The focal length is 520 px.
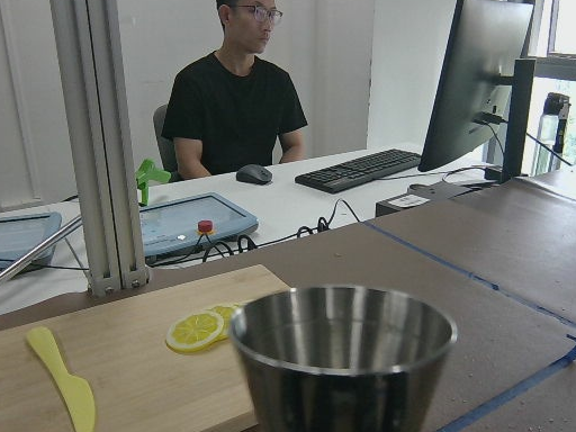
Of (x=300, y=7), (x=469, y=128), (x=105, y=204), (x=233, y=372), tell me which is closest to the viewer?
(x=233, y=372)

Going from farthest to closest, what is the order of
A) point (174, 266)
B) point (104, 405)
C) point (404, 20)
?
1. point (404, 20)
2. point (174, 266)
3. point (104, 405)

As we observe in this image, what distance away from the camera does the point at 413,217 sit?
882mm

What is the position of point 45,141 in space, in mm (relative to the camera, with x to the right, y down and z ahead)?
(-1080, -333, 2344)

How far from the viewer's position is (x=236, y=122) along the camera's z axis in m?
1.809

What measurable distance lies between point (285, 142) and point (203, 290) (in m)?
1.382

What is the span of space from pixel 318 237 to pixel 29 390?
1.517ft

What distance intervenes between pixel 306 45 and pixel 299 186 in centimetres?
150.4

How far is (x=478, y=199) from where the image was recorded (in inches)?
38.06

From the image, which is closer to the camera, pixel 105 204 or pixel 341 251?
pixel 105 204

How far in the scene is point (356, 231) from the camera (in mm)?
831

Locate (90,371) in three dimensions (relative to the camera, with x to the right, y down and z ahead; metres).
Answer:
(-0.180, 0.142, 0.476)

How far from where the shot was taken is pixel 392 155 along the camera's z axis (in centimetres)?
159.8

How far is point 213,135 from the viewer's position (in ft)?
5.854

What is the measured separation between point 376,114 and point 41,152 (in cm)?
153.8

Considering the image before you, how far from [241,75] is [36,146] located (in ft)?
3.618

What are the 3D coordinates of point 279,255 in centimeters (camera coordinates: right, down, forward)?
(-1.2, 5.7, 74.8)

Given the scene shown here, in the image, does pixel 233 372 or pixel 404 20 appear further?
pixel 404 20

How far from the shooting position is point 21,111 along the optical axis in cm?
225.5

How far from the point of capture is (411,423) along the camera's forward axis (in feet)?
0.712

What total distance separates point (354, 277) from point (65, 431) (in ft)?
1.283

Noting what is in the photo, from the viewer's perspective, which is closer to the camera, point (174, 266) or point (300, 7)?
point (174, 266)

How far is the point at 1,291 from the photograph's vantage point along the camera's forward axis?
0.860 meters
